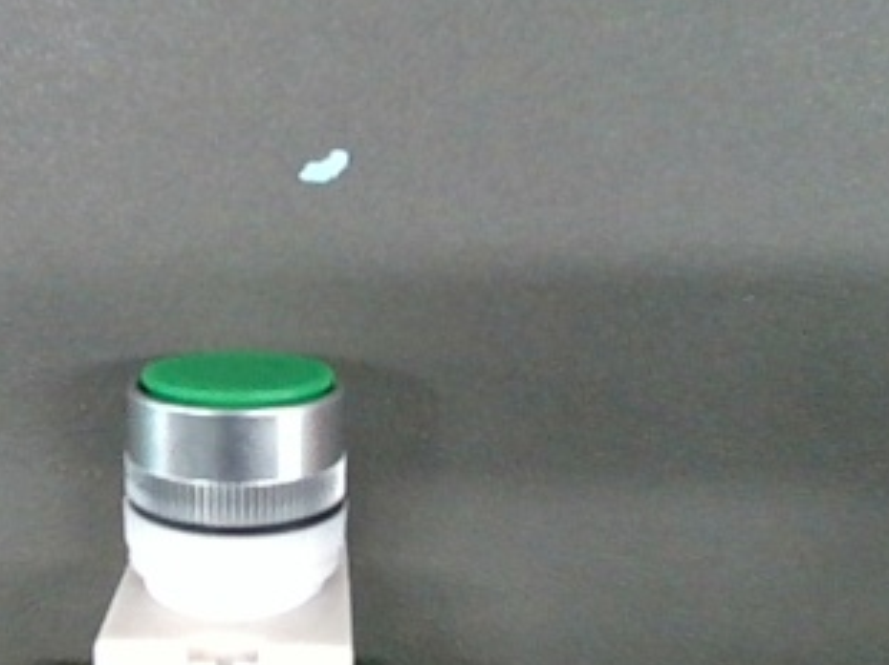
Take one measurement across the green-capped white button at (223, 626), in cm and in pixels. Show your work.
True size: about 3.0 cm
Edge pixels: (101, 626), (351, 626)
Apparent size = 351 - 101 = 250 px
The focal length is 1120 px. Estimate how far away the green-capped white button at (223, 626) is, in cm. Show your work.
Depth = focal length * true size / apparent size = 1120 * 3.0 / 250 = 13.4 cm
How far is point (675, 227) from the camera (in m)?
0.149
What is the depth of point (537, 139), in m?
0.147
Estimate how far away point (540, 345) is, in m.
0.153
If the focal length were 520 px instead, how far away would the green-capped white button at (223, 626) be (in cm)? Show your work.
Depth = focal length * true size / apparent size = 520 * 3.0 / 250 = 6.2 cm
